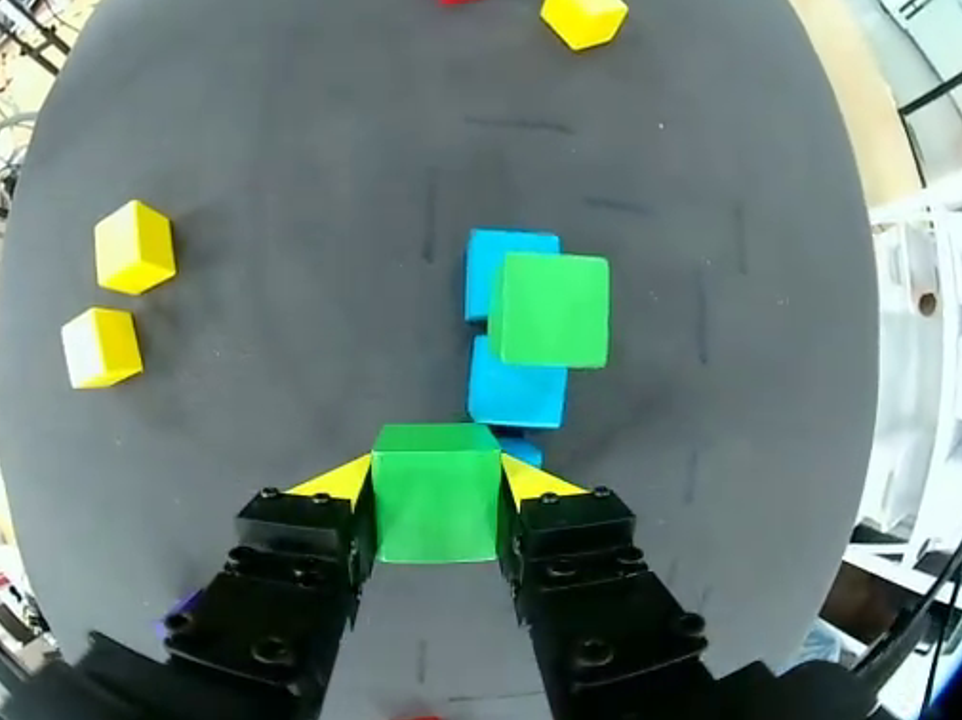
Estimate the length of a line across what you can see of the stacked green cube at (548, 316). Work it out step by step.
Real size ≈ 3.0 cm
Opposite edges: (546, 365), (552, 253)
Apparent size = √((552 − 546)² + (365 − 253)²) = 112 px
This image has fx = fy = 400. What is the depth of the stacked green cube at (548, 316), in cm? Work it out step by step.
Depth = focal length × real size / apparent size = 400 × 3.0 / 112 = 10.7 cm
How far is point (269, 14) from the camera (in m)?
0.172
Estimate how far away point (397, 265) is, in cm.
16.3
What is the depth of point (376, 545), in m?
0.084
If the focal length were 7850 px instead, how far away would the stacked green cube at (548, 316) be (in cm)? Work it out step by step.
Depth = focal length × real size / apparent size = 7850 × 3.0 / 112 = 210.3 cm
